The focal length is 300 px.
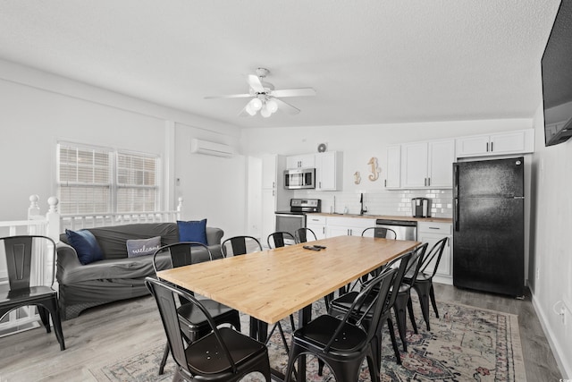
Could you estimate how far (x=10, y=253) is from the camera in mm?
2543

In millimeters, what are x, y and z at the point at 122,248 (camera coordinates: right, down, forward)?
(-2164, 759, 4027)

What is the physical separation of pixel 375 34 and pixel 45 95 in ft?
13.6

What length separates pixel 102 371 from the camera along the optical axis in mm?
2133

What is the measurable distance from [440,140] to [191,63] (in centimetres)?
371

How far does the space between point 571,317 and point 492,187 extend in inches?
88.7

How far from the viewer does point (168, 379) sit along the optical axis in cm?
205

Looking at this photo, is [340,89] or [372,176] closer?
[340,89]

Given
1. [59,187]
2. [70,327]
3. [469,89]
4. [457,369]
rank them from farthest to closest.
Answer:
[59,187] → [469,89] → [70,327] → [457,369]

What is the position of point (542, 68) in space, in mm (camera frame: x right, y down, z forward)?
(1921, -916, 2270)

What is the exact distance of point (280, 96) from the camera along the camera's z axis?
3150 millimetres

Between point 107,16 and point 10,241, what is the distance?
204 centimetres

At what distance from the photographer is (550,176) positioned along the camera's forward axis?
301 cm

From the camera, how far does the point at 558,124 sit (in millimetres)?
1971

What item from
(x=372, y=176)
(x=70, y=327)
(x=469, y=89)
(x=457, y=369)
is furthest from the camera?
(x=372, y=176)

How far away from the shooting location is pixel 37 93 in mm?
3883

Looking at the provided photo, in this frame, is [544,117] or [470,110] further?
[470,110]

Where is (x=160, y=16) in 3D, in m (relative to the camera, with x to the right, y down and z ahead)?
(-1.00, -1.39, 2.42)

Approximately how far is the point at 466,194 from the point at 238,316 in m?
3.50

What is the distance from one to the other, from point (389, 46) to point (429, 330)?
2.59m

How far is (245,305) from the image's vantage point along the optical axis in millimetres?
1420

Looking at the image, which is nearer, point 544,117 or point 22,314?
point 544,117

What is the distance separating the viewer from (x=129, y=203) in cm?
491
